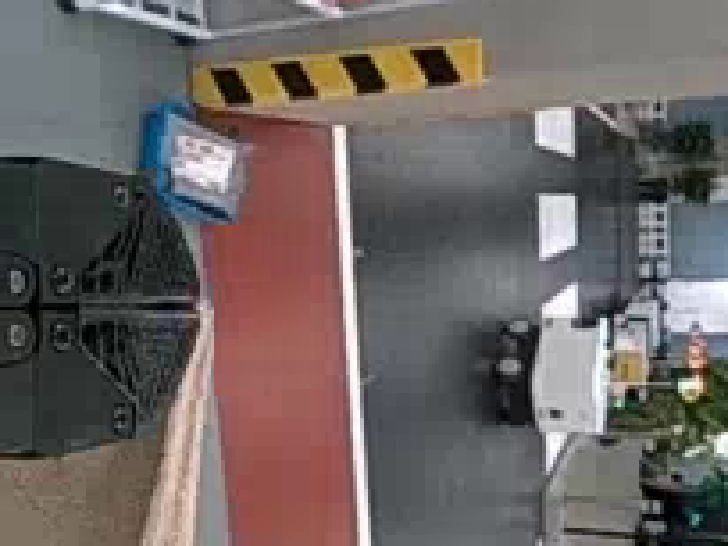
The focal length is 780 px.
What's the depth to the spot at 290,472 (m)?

2.540 m

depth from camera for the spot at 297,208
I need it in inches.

104.0 in

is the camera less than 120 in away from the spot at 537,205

nope

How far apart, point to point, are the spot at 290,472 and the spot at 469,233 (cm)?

229.9 cm

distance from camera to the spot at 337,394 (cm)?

287.8 cm

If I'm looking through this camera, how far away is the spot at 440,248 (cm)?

403.6 cm

